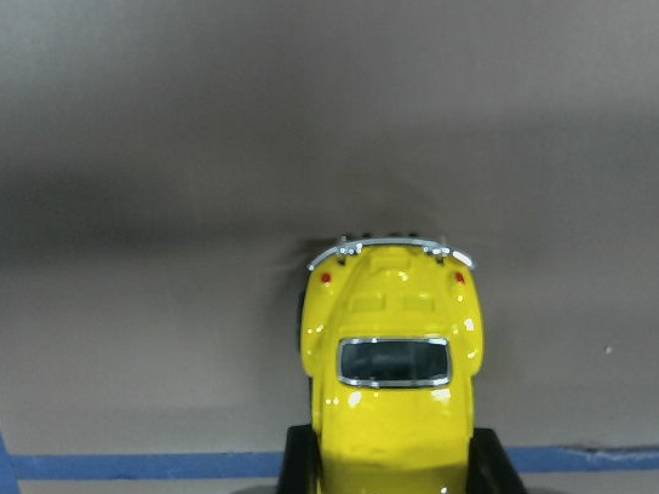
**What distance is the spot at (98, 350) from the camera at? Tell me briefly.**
From the viewpoint of this photo, the spot at (98, 350) is 0.168m away.

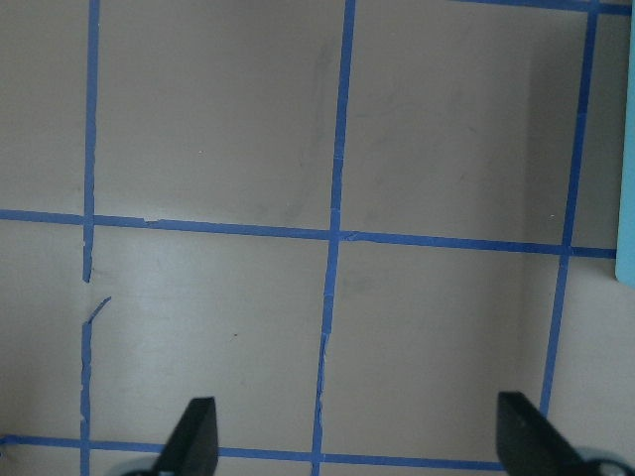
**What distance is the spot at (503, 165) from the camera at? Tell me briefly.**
From the viewpoint of this photo, the spot at (503, 165) is 0.460m away.

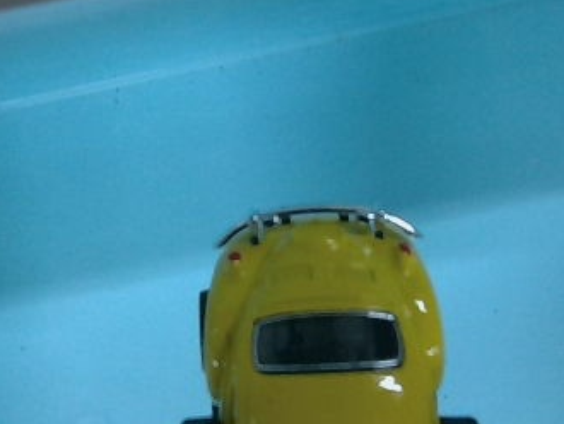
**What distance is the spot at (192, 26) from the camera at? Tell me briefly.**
From the viewpoint of this photo, the spot at (192, 26) is 0.225m away.

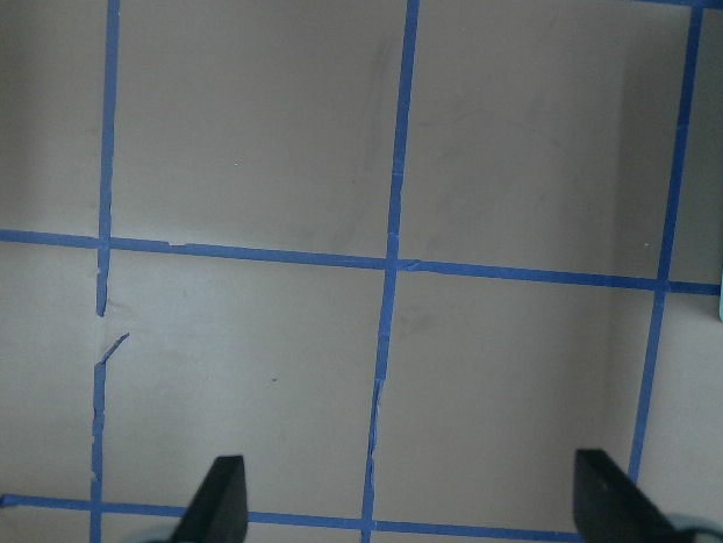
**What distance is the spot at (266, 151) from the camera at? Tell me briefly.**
From the viewpoint of this photo, the spot at (266, 151) is 0.452m away.

